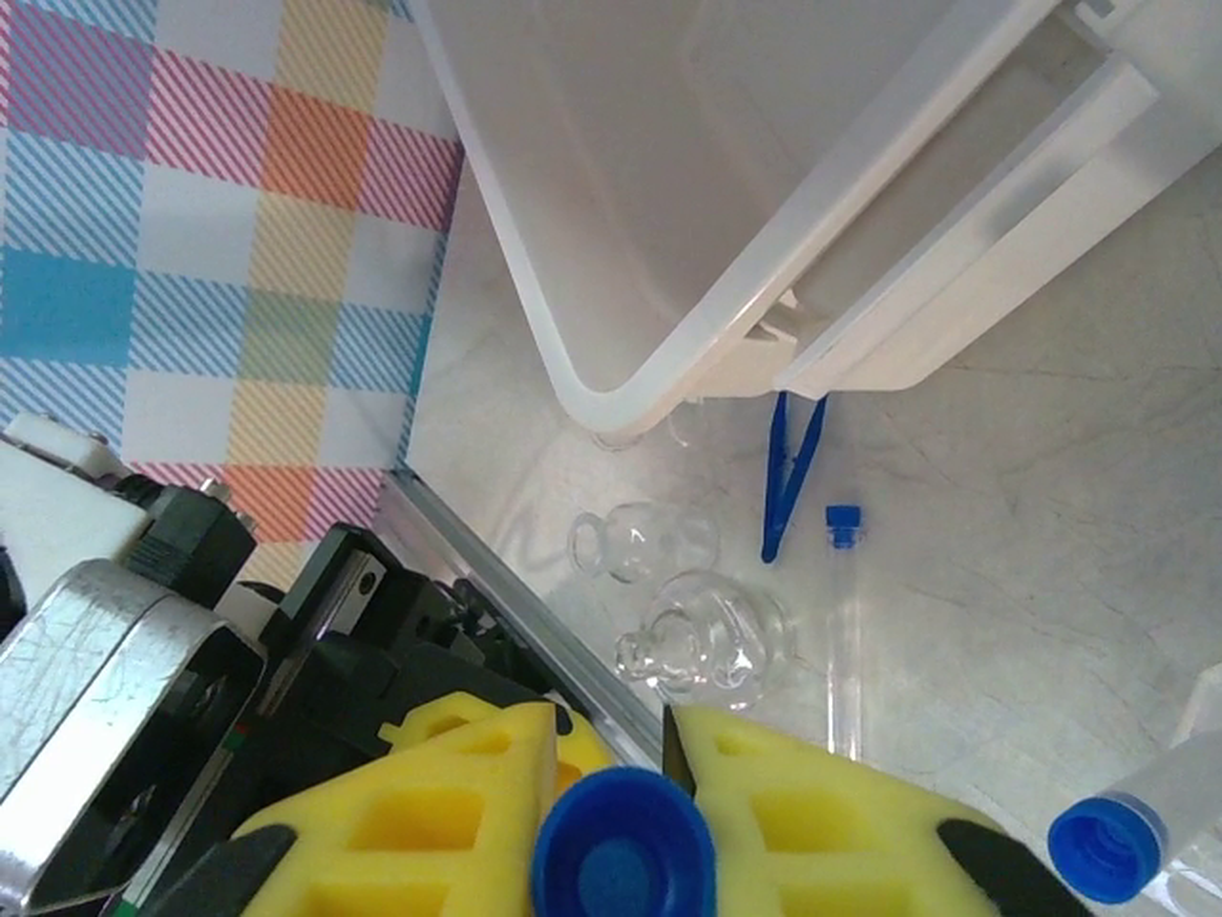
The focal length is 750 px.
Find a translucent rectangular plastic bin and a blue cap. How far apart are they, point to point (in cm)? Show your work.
Translucent rectangular plastic bin: pixel (799, 195), depth: about 17.8 cm
Blue cap: pixel (625, 841), depth: about 6.3 cm
Difference in the image plane: about 10.5 cm
Depth difference = 17.8 - 6.3 = 11.5 cm
Straight-line distance = sqrt(difference in the image plane^2 + depth difference^2) = sqrt(10.5^2 + 11.5^2) = 15.6 cm
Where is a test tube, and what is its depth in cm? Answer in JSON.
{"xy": [846, 721], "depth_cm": 35.7}
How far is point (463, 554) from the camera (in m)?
0.66
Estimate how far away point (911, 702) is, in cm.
33.2
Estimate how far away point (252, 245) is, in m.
0.67
